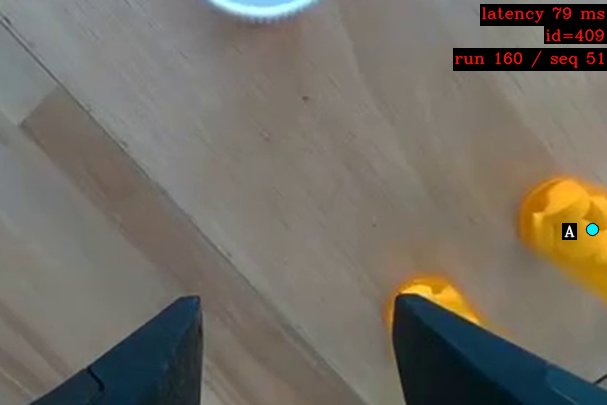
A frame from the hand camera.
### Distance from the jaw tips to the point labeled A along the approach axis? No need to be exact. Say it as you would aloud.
three centimetres

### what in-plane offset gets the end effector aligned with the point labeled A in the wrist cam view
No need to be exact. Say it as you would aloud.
right by seven centimetres / up by one centimetre

